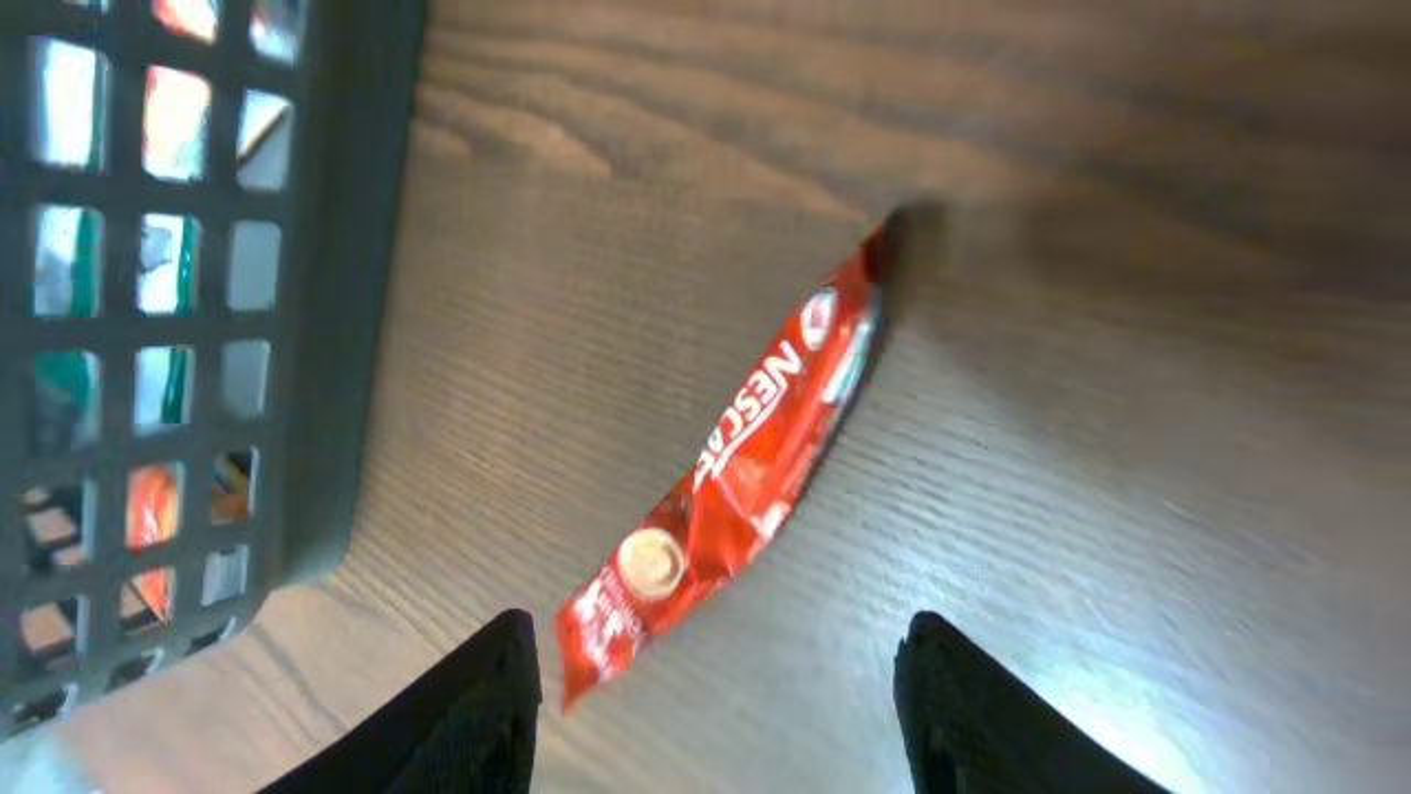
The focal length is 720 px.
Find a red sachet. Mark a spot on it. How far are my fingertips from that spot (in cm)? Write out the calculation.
Where the fingertips would meet: pixel (704, 651), depth ≈ 9.5 cm
Red sachet: pixel (708, 528), depth ≈ 17.8 cm
Ahead = object depth - fingertip depth = 17.8 - 9.5 = 8.3 cm
Right of the fingertips ≈ 0.0 cm
Down from the fingertips ≈ -0.1 cm
Total distance = √(ahead² + right² + down²) = √(8.3² + 0.0² + (-0.1)²) = 8.3 cm
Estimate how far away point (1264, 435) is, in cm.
12.9
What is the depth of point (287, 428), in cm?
23.4
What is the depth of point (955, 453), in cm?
16.0
